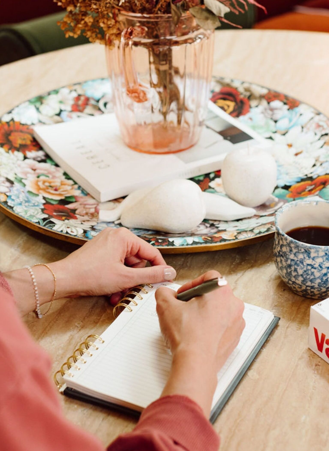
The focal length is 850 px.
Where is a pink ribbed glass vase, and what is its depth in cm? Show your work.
Location: (159, 81)
Edges: (158, 14), (162, 152)
Size in pixels = √((162 - 158)² + (152 - 14)²) = 138 px
True size ≈ 15.8 cm
Depth = focal length × true size / size in pixels = 850 × 15.8 / 138 = 97.3 cm
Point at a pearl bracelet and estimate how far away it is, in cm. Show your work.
Location: (36, 289)
Edges: (38, 263), (43, 316)
Size in pixels = √((43 - 38)² + (316 - 263)²) = 53 px
True size ≈ 5.1 cm
Depth = focal length × true size / size in pixels = 850 × 5.1 / 53 = 81.8 cm
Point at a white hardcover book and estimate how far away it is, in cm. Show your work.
Location: (129, 166)
Edges: (50, 155), (266, 145)
Size in pixels = √((266 - 50)² + (155 - 145)²) = 216 px
True size ≈ 25.7 cm
Depth = focal length × true size / size in pixels = 850 × 25.7 / 216 = 101.1 cm
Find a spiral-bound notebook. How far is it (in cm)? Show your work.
Location: (148, 358)
Edges: (56, 372), (267, 336)
Size in pixels = √((267 - 56)² + (372 - 336)²) = 214 px
True size ≈ 18.8 cm
Depth = focal length × true size / size in pixels = 850 × 18.8 / 214 = 74.7 cm
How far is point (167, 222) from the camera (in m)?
0.864
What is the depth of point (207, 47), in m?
0.976
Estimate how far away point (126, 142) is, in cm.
102.6
